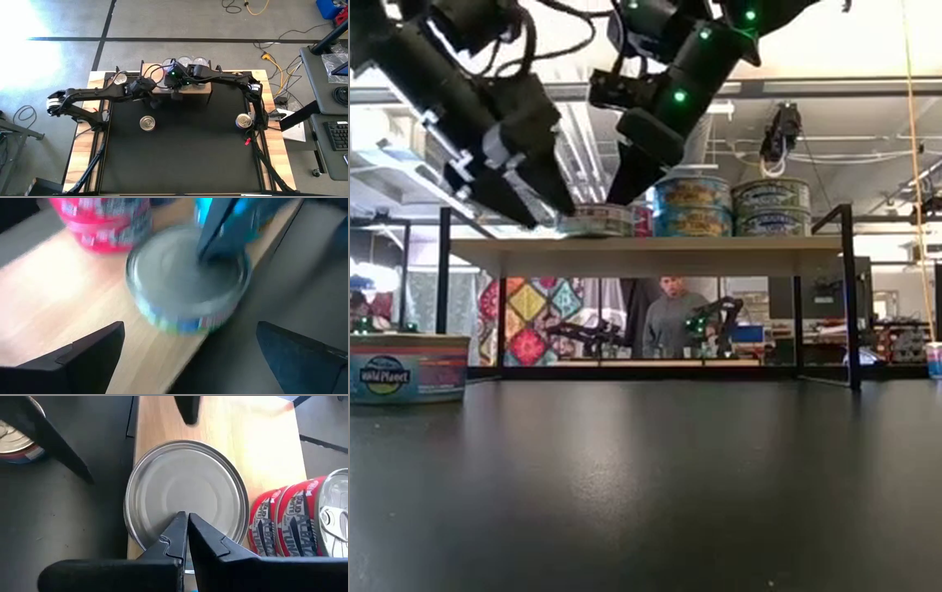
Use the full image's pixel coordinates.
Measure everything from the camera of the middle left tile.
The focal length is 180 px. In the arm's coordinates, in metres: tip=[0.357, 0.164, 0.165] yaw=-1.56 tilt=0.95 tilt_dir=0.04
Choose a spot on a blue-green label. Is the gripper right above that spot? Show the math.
Blue-green label: at (179, 320)
Going straight down, the gripper lands at: (191, 343)
Offset right in the image ≈ -0.008 m
Offset up in the image ≈ 0.013 m
Image right, in the arm's axes = (cos(yaw), sin(yaw)) = (cos(-1.56), sin(-1.56)) = (0.011, -1.000)
Image up, in the arm's axes = (-sin(yaw), cos(yaw)) = (1.000, 0.011)
Move = offset right × image right + offset up × image up = -0.008 × (0.011, -1.000) + 0.013 × (1.000, 0.011) = (0.013, 0.008) m
New position = tip + move = (0.357, 0.164) + (0.013, 0.008) = (0.370, 0.172) m
Distance to move = √(0.013² + 0.008²) = 0.015 m
Lined up (within 0.02 m)? 0.015 < 0.02, so yes
